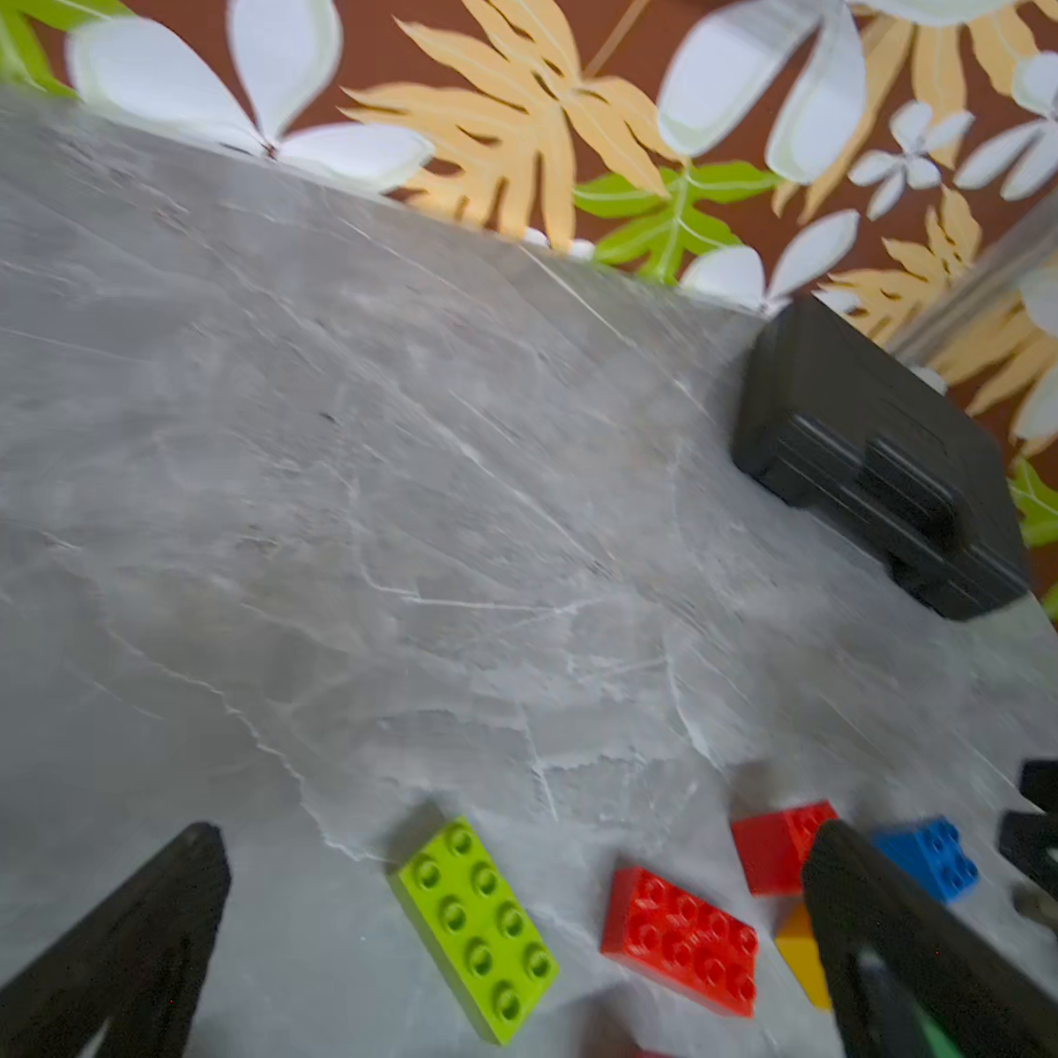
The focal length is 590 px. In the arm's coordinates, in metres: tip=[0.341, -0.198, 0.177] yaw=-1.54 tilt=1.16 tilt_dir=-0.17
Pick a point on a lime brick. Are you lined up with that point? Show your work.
Lime brick: pixel (479, 935)
Going straight down, the gripper lands at: (325, 940)
Gap right in the image ≈ 0.051 m
Gap up in the image ≈ 0.001 m
Image right, in the arm's axes = (cos(yaw), sin(yaw)) = (cos(-1.54), sin(-1.54)) = (0.031, -1.000)
Image up, in the arm's axes = (-sin(yaw), cos(yaw)) = (1.000, 0.031)
Move = gap right × image right + gap up × image up = 0.051 × (0.031, -1.000) + 0.001 × (1.000, 0.031) = (0.003, -0.051) m
Goal = tip + move = (0.341, -0.198) + (0.003, -0.051) = (0.344, -0.249) m
Distance to move = √(0.003² + (-0.051)²) = 0.051 m
Lined up (within 0.02 m)? 0.051 ≥ 0.02, so no
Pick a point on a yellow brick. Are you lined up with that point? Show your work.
Yellow brick: pixel (791, 942)
Going straight down, the gripper lands at: (325, 940)
Gap right in the image ≈ 0.218 m
Gap up in the image ≈ 0.004 m
Image right, in the arm's axes = (cos(yaw), sin(yaw)) = (cos(-1.54), sin(-1.54)) = (0.031, -1.000)
Image up, in the arm's axes = (-sin(yaw), cos(yaw)) = (1.000, 0.031)
Move = gap right × image right + gap up × image up = 0.218 × (0.031, -1.000) + 0.004 × (1.000, 0.031) = (0.011, -0.218) m
Goal = tip + move = (0.341, -0.198) + (0.011, -0.218) = (0.352, -0.416) m
Distance to move = √(0.011² + (-0.218)²) = 0.218 m
Lined up (within 0.02 m)? 0.218 ≥ 0.02, so no
